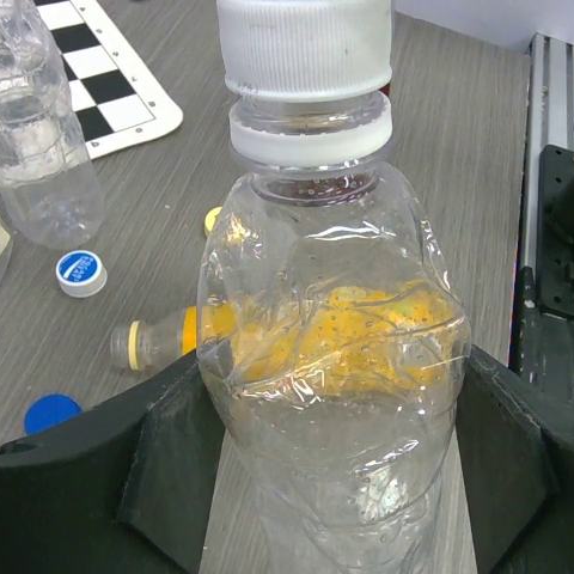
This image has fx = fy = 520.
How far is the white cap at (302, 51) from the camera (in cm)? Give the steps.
Physical size ≈ 2.8 cm
Endpoints: (221, 51), (389, 51)
Apparent size = 389 − 221 = 168 px
Distance = focal length × physical size / apparent size = 520 × 2.8 / 168 = 8.7 cm
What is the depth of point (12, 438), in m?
0.304
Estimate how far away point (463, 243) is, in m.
0.450
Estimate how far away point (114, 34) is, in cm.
49.7
